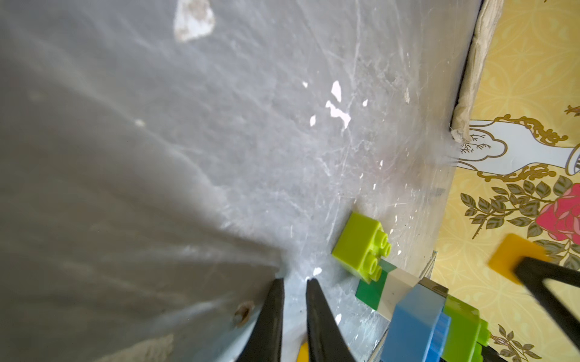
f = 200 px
### In this picture, how far from the camera is the spot at (435, 155)? Answer in inches.
Its depth is about 11.7 inches.

### What is the depth separation between the spot at (321, 309) and the spot at (458, 349), the farther of the two? Answer in inches.
2.3 inches.

### Could you estimate how far the spot at (281, 128) is from the camera? Answer in inches.
Roughly 3.0 inches.

### For this image, is the spot at (244, 334) less than 7 inches away from the camera?
yes

### Compute the depth of the spot at (315, 55) in camera coordinates. Answer in inches.
Its depth is about 3.2 inches.

### camera to the spot at (215, 177) distance pls
Answer in inches.
About 2.5 inches from the camera.

### Measure the spot at (321, 309) to the spot at (435, 155), straight line. Answer in inches.
Just about 12.2 inches.

